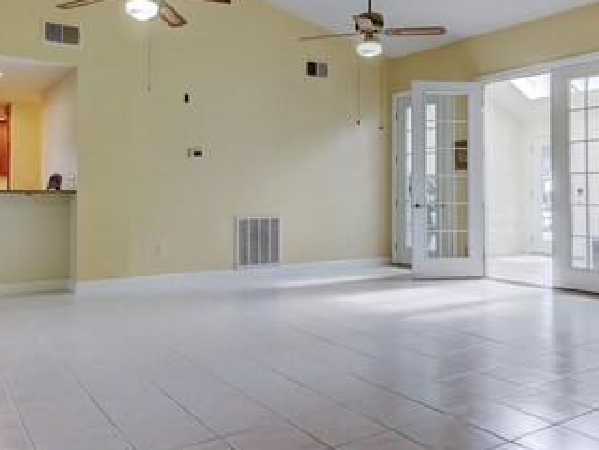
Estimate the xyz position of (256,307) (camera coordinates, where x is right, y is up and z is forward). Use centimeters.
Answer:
(-42, -77, 545)

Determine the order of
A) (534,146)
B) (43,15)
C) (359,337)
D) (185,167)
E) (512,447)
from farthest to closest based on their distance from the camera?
(534,146) → (185,167) → (43,15) → (359,337) → (512,447)

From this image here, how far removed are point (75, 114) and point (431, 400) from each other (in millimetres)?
4593

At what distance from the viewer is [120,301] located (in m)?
5.57

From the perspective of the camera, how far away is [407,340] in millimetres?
4284

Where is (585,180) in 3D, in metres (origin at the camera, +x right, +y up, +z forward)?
(3.00, 0.49, 6.11)

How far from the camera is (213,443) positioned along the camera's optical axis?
2566mm

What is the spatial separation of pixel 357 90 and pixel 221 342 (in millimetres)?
4803

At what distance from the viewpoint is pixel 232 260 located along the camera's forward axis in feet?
22.8

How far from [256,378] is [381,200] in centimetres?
511

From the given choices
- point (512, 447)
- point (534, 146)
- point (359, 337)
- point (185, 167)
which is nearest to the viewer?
point (512, 447)

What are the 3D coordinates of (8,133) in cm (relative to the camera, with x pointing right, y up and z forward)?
(-453, 142, 850)

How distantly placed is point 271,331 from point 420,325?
1.22 meters

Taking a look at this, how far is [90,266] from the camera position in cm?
598

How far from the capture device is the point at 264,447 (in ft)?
8.31

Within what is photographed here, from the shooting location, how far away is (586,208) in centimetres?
608

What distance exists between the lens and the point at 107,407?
2.95m

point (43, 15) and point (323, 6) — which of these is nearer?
point (43, 15)

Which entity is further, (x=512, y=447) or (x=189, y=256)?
(x=189, y=256)

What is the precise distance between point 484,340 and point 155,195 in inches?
149

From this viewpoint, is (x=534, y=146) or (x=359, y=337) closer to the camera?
(x=359, y=337)

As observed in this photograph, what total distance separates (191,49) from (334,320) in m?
3.59

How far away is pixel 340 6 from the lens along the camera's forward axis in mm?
6749
